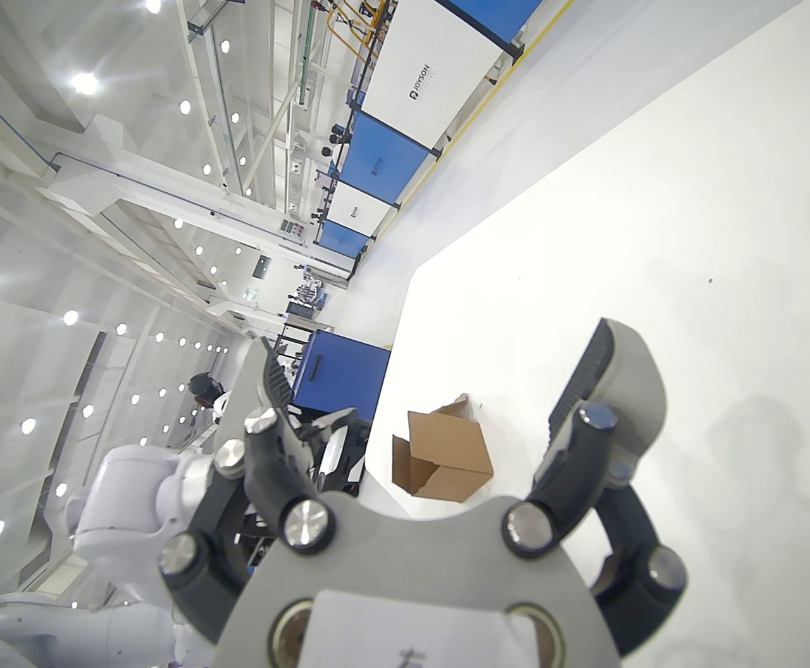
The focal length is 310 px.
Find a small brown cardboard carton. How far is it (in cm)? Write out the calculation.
Position in the image: (445, 462)
Edges: (423, 414), (451, 500)
Span in pixels = √((451 - 423)² + (500 - 414)²) = 90 px
Actual span ≈ 12.0 cm
Distance = focal length × actual span / span in pixels = 310 × 12.0 / 90 = 41.3 cm
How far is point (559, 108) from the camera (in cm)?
177.7
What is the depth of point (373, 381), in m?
1.770
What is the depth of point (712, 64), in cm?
29.8
